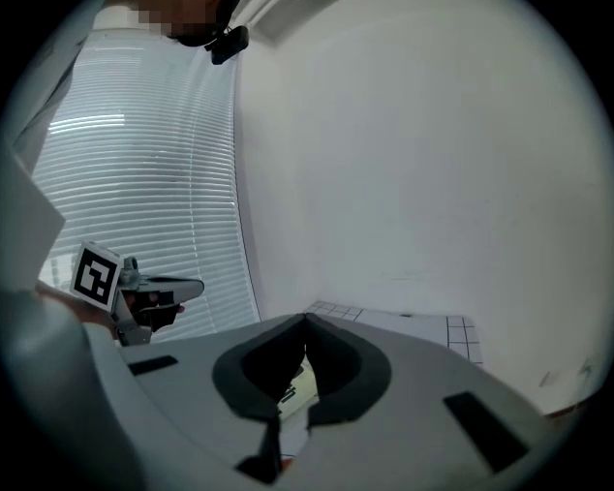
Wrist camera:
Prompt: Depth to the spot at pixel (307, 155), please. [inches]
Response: 23.1 in.

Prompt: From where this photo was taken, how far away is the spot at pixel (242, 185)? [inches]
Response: 18.8 in.

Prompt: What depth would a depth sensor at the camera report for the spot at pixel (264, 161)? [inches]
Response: 21.5 in.

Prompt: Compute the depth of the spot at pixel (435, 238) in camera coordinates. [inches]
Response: 13.3 in.

